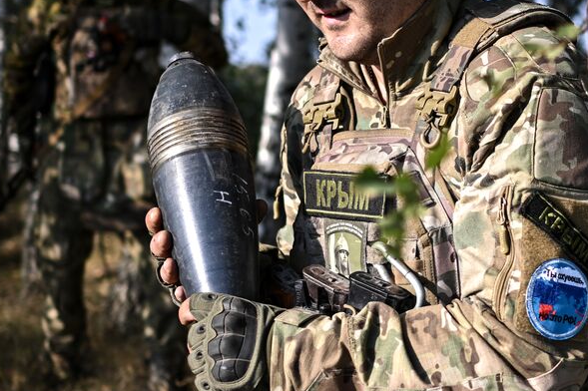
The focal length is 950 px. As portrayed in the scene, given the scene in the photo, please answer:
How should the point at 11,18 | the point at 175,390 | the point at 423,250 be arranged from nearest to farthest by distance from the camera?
the point at 423,250 < the point at 175,390 < the point at 11,18

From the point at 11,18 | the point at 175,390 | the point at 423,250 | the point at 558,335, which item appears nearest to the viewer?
the point at 558,335

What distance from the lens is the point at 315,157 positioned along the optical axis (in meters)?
2.08

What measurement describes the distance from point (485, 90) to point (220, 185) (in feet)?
1.73

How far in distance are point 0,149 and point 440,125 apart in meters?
4.84

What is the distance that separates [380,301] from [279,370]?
10.1 inches

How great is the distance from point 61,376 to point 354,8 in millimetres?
3816

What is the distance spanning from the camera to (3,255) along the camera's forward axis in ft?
30.1

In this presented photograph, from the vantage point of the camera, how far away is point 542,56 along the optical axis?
1.69m

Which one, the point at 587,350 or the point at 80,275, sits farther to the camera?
the point at 80,275

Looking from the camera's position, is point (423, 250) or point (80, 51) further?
point (80, 51)

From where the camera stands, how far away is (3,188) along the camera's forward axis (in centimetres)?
607

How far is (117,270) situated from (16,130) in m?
1.88

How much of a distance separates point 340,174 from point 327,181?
0.05 meters

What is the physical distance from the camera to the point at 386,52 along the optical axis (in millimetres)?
1881

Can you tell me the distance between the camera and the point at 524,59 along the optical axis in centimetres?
170

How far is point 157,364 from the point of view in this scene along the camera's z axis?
4.94 metres

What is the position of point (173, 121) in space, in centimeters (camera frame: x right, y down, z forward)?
(-25, -15, 193)

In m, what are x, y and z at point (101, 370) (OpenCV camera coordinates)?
(-1.08, 0.99, 5.26)

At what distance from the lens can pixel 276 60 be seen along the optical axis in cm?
512

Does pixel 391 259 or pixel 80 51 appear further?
pixel 80 51

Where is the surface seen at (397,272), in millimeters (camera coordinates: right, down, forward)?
(195, 149, 1858)

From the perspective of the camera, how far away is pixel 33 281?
6832 millimetres
